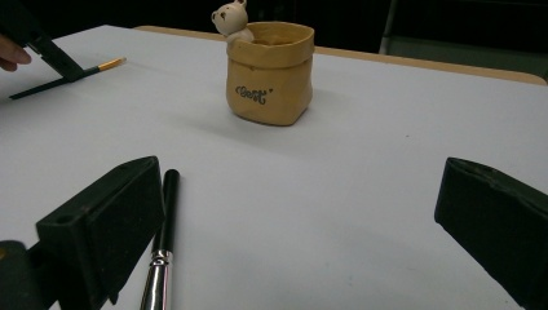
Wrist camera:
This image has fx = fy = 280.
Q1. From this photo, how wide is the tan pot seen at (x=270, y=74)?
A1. 7.5 centimetres

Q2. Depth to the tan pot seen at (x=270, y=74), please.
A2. 23.6 centimetres

